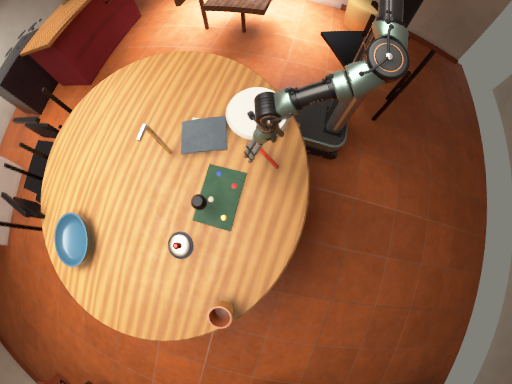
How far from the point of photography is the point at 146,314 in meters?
0.768

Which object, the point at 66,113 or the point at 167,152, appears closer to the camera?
the point at 167,152

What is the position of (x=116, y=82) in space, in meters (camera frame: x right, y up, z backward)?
(-0.812, 0.637, -1.009)

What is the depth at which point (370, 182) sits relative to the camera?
5.409 ft

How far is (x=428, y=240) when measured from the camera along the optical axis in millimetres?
1540

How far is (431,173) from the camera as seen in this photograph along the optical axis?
1.666m

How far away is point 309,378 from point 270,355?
421 millimetres

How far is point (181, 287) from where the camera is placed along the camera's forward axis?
79.6cm

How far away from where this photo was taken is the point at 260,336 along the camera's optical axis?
4.643 ft

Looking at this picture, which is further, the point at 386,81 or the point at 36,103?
the point at 36,103

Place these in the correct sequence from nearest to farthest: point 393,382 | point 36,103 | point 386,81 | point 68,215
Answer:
1. point 386,81
2. point 68,215
3. point 393,382
4. point 36,103

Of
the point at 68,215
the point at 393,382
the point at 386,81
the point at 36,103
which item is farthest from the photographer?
the point at 36,103

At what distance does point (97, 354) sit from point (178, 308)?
169.5 centimetres

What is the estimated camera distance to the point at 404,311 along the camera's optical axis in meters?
1.419

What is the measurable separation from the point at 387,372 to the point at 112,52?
15.076 feet

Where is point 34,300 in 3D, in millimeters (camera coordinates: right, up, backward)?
(-2510, -1230, -1395)

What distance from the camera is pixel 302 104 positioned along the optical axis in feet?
1.593

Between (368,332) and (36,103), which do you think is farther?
(36,103)

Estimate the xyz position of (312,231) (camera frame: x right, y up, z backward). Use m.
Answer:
(0.413, -0.289, -1.576)

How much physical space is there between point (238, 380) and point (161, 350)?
2.186ft

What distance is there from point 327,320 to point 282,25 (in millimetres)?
2936

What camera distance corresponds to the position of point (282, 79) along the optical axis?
1848 millimetres

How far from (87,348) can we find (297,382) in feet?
6.468
